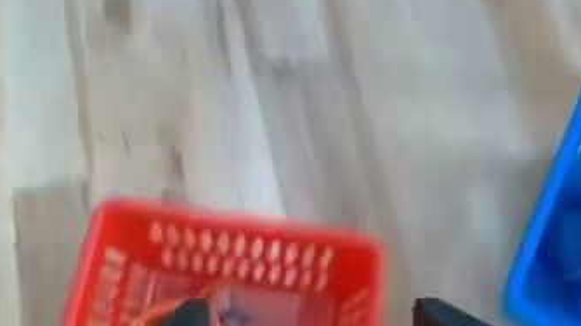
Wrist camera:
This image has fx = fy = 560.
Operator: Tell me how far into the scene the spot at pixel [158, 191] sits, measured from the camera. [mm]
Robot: About 280 millimeters.
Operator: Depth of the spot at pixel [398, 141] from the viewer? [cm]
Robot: Looks like 28.9 centimeters.
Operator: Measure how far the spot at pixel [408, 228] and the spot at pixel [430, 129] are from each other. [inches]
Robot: About 2.1 inches.
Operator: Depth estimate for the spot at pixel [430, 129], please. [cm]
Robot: 29.2 centimeters or so.
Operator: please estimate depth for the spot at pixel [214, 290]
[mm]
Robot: The depth is 248 millimeters.
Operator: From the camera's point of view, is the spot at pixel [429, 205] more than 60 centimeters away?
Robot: No.
